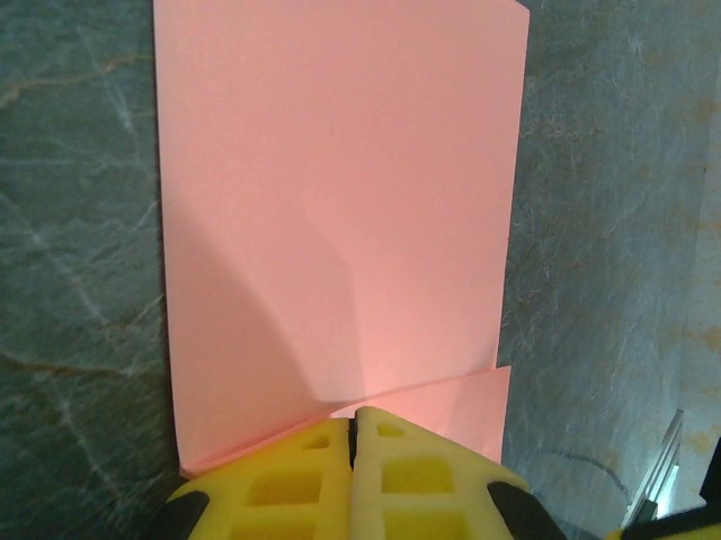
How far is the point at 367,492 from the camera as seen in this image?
0.203ft

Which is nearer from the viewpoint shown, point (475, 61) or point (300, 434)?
point (300, 434)

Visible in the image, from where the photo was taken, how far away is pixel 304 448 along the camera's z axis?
7.4 centimetres

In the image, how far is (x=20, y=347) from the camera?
0.173 feet

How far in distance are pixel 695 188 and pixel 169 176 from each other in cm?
54.5

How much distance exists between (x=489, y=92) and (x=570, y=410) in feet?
0.542

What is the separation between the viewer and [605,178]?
0.218 meters

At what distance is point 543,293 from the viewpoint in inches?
6.84

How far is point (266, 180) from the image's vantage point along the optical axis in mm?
76

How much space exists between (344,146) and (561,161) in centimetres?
12.1

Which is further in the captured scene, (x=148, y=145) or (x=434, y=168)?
(x=434, y=168)

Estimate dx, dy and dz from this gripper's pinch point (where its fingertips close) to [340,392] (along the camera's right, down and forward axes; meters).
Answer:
(-0.004, -0.009, 0.001)

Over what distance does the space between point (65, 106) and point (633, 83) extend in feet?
0.901

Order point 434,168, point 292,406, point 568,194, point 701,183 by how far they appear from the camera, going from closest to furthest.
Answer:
1. point 292,406
2. point 434,168
3. point 568,194
4. point 701,183

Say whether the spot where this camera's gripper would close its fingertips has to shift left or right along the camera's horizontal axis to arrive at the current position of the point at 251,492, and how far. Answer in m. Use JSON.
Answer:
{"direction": "left", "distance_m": 0.017}

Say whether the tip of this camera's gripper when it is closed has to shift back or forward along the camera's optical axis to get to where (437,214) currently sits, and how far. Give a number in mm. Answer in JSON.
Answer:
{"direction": "forward", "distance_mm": 20}

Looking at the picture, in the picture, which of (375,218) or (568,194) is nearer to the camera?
(375,218)

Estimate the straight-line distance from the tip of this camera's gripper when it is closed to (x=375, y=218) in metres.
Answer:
0.046

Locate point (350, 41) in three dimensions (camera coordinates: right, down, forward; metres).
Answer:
(-0.001, -0.045, 0.086)

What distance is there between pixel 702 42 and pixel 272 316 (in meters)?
0.487

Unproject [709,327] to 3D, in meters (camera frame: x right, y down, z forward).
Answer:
(0.446, 0.072, 0.553)

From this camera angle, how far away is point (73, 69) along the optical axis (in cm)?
5.4

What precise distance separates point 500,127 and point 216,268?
10.0cm

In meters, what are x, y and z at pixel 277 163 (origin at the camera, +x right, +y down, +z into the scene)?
(-0.013, -0.019, 0.077)

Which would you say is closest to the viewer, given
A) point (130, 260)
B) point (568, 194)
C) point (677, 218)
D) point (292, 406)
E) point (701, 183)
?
point (130, 260)

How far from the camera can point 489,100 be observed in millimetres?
126

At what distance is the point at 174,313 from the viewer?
2.61 inches
